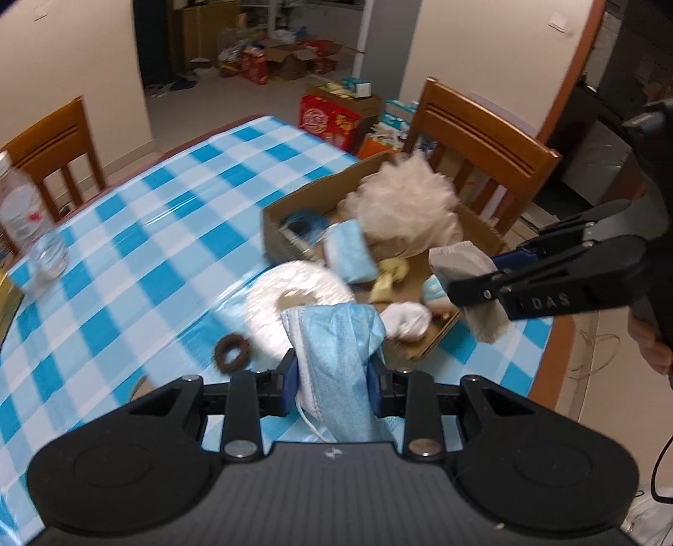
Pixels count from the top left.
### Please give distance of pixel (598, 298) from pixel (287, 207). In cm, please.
about 35.8 cm

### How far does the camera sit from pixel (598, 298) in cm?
about 9.9 cm

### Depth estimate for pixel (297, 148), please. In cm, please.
about 59.4 cm

